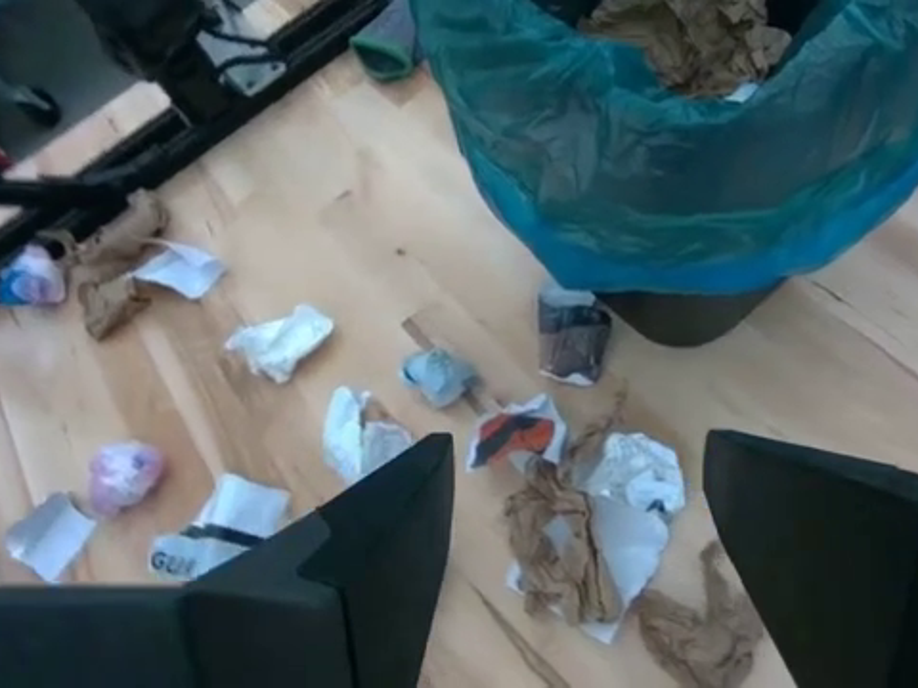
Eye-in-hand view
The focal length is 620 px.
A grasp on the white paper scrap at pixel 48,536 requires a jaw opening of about 0.044 m.
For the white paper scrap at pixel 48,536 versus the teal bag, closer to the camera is the teal bag.
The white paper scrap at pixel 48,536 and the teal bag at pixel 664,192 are 0.505 m apart.
